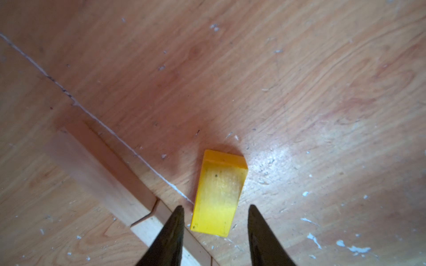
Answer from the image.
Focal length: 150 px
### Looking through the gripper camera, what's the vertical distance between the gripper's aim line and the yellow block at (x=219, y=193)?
Up by 0.006 m.

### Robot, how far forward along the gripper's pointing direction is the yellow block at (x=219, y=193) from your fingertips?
~0.009 m.

